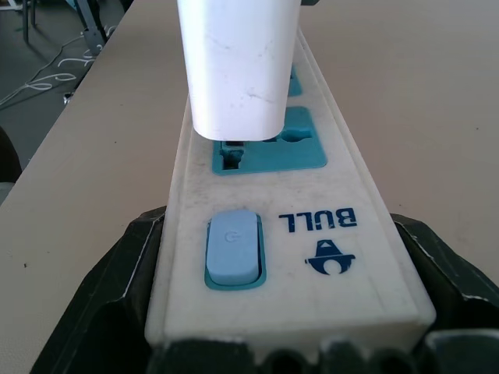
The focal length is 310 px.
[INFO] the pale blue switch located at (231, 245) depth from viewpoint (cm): 6.8
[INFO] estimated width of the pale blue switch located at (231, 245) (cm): 1.1
